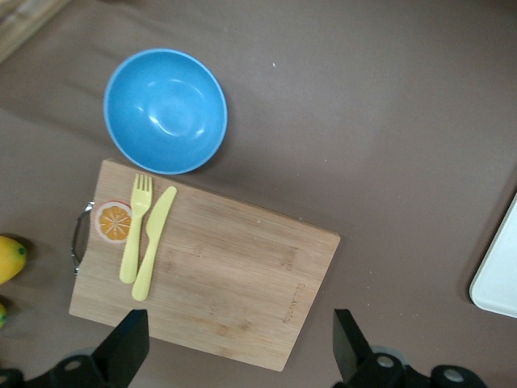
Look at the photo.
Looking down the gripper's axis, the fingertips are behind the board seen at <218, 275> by 26.9 cm.
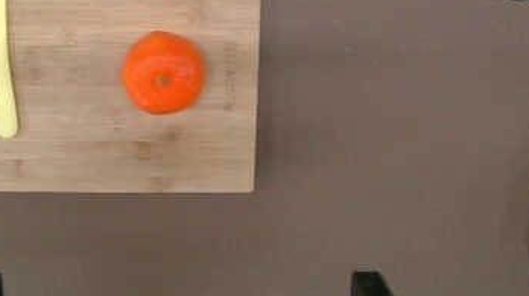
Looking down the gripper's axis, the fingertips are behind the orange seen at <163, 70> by 34.0 cm.
